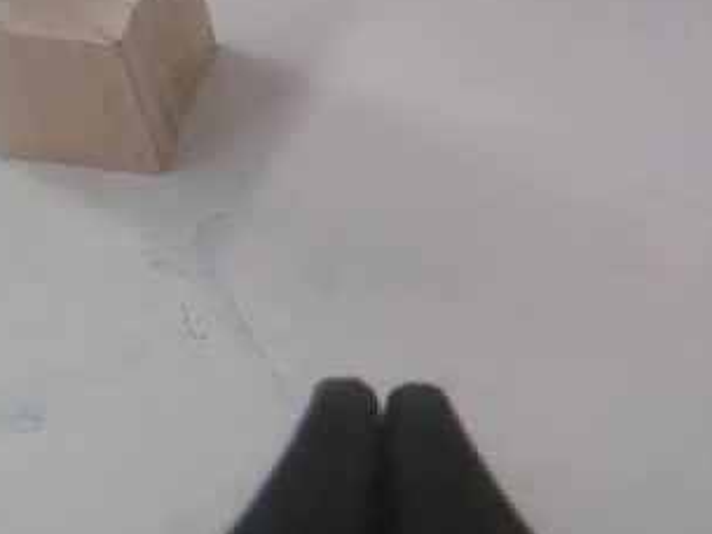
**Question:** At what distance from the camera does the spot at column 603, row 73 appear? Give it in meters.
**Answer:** It's 0.387 m away.

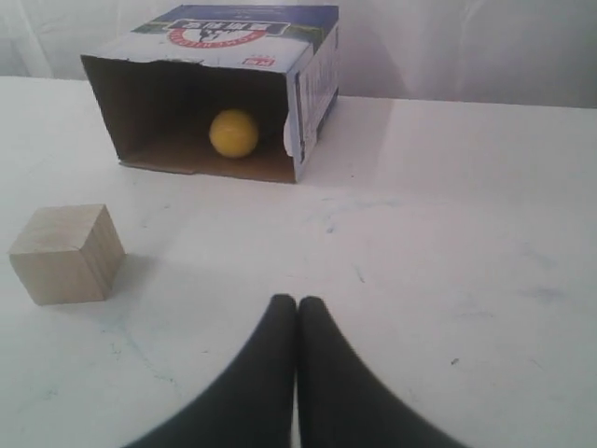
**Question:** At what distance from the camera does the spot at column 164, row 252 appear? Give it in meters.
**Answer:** It's 0.456 m away.

